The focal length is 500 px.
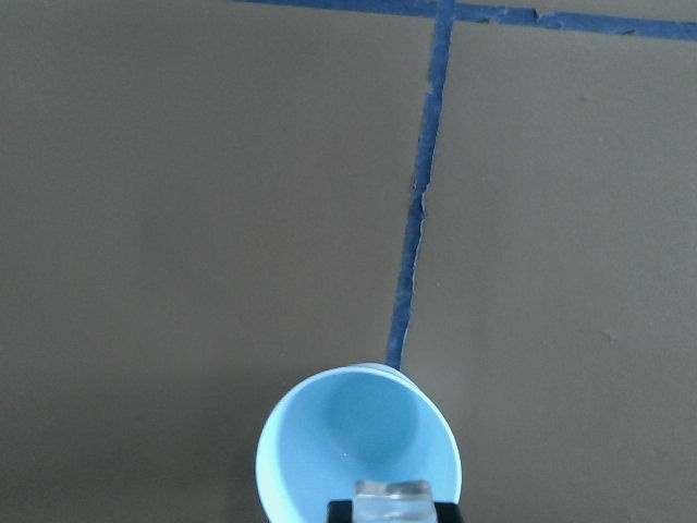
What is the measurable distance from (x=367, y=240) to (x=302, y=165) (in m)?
0.056

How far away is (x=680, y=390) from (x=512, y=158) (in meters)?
0.147

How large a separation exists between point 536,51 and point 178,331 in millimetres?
251

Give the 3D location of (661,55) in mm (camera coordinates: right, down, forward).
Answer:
(165, -108, 265)

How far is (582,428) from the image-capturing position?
260 millimetres

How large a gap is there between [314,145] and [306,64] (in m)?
0.047

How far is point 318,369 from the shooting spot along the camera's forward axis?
27.5 centimetres

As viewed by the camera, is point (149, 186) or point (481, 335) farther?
point (149, 186)

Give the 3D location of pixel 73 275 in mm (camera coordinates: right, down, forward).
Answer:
(-161, 9, 293)

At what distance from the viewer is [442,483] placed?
0.202m

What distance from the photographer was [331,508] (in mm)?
139

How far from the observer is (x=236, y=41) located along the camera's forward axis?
29.0 cm

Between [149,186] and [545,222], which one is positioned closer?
[545,222]

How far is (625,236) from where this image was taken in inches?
10.34

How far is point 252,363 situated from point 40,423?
0.428 feet

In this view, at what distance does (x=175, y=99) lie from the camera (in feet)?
0.958

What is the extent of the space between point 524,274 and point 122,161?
9.28 inches

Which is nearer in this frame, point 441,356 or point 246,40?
point 441,356

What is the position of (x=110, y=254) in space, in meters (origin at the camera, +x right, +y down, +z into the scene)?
(-0.139, -0.003, 0.292)

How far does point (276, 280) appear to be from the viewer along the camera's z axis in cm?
28.1

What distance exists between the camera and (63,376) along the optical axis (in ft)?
0.953
